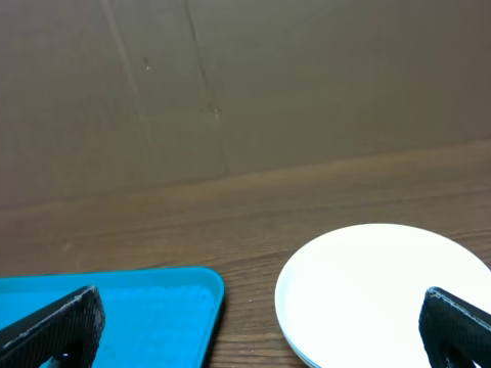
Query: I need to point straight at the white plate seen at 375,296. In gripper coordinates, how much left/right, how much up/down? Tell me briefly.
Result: You'd move 0.11 m to the right and 0.16 m down.
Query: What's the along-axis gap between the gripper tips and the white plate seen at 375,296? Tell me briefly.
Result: Roughly 0.17 m ahead of the tips.
